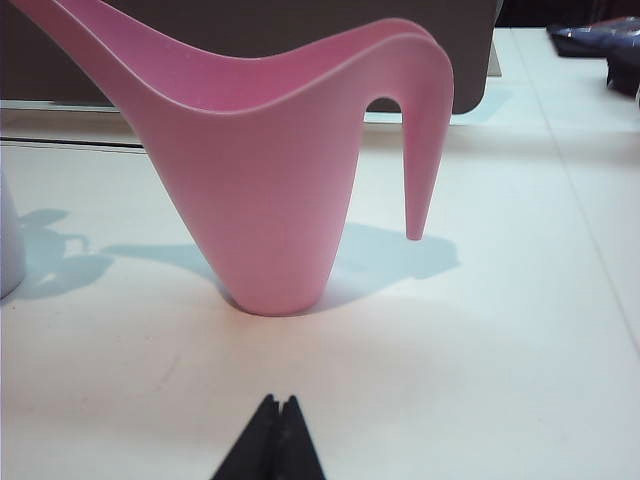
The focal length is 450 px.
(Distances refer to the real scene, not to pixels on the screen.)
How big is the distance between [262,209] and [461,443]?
0.192m

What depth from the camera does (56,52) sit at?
0.758 meters

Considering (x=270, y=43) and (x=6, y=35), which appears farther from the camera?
(x=6, y=35)

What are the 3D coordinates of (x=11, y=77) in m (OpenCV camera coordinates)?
(-0.558, -0.286, 0.807)

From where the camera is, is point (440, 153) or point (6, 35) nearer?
point (440, 153)

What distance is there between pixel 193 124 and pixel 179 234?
252 mm

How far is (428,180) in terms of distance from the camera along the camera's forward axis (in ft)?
1.108

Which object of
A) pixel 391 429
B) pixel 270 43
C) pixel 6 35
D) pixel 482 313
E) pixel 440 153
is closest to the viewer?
pixel 391 429

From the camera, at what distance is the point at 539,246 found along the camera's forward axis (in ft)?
1.450

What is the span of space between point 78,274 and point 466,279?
36.6 centimetres

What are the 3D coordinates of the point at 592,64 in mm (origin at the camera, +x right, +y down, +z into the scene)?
(542, -354, 928)

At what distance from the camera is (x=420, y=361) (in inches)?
13.14

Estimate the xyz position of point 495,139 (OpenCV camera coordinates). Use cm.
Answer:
(24.3, -14.2, 65.3)

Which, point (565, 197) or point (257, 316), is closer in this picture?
point (257, 316)

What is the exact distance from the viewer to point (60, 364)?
1.145ft

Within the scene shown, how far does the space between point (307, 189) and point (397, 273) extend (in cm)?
15.9

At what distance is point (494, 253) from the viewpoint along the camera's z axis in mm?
436

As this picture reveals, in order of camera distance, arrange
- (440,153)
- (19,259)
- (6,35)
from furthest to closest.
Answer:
(6,35)
(19,259)
(440,153)

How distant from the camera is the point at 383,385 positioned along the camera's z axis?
31.9 centimetres

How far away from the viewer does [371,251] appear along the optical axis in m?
0.448

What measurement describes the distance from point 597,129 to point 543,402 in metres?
0.514

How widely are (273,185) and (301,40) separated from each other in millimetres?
451

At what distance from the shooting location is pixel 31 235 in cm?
50.1
